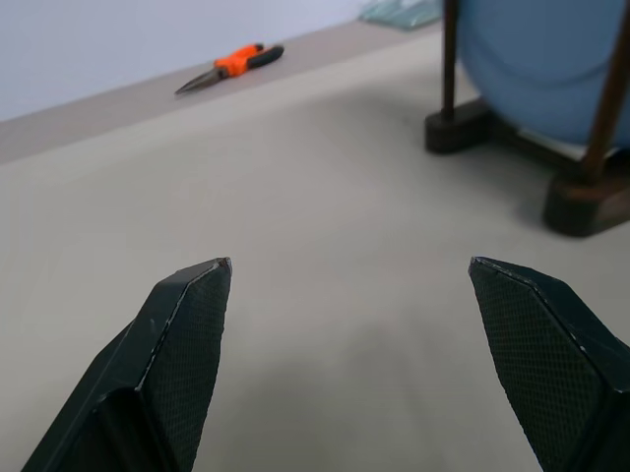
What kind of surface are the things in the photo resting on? They are on a plain, pale, mostly bare flat surface like a tabletop.
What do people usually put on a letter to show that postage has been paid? a stamp
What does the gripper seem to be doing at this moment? It is held over the surface with nothing in its grasp, and the exact task isn't clear.
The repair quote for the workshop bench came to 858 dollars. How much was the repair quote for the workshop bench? The quote was 858 dollars.
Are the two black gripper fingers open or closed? open, with nothing between them
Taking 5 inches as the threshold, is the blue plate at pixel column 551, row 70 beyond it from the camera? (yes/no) yes
